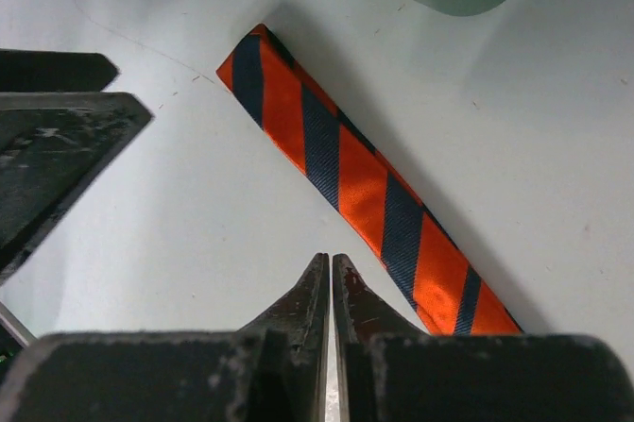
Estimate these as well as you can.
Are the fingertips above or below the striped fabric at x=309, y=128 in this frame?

The fingertips appear below the striped fabric at x=309, y=128 in the frame.

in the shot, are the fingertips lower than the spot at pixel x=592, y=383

No.

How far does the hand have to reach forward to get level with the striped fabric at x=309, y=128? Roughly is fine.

Looks like 77 millimetres.

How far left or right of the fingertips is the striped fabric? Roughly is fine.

Just about 10 millimetres left.

